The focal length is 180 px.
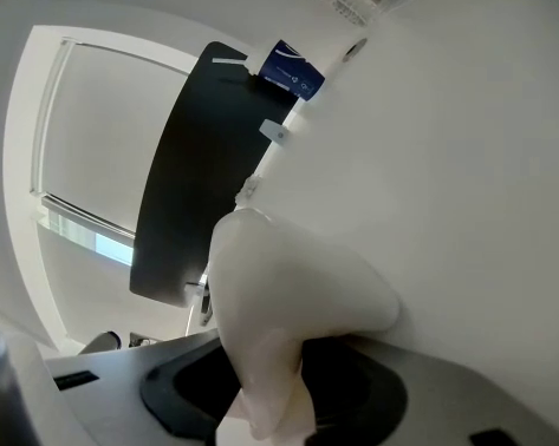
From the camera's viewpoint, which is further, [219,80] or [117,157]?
[117,157]

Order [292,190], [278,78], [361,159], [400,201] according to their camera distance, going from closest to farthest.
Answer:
[400,201]
[361,159]
[292,190]
[278,78]

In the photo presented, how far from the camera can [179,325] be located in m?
0.911

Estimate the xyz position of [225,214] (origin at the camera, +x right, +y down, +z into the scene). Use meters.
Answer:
(-0.145, -0.024, 0.465)

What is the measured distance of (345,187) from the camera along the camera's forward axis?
15.0cm

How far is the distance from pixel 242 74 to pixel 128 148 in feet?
1.812

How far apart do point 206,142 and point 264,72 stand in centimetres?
19.4

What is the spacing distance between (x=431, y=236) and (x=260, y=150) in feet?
1.311

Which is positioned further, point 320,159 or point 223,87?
point 223,87

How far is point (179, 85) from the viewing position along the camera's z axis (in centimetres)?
50.6

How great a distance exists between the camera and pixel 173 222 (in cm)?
44.2

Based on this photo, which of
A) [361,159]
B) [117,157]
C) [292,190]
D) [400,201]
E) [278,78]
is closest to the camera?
[400,201]

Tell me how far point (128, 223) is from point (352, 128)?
90.7cm

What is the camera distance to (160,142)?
0.349 metres

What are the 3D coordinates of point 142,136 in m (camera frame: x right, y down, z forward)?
(-0.515, -0.337, 0.543)

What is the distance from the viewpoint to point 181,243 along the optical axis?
47.6 cm

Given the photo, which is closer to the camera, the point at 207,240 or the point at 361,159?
the point at 361,159

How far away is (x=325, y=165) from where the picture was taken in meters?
0.190

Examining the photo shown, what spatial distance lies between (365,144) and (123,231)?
3.144ft

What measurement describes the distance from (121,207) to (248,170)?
2.119ft

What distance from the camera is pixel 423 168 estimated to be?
9.2 centimetres

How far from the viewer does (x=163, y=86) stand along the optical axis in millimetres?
492

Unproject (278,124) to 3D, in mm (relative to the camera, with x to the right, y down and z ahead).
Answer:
(-2, -227, 383)
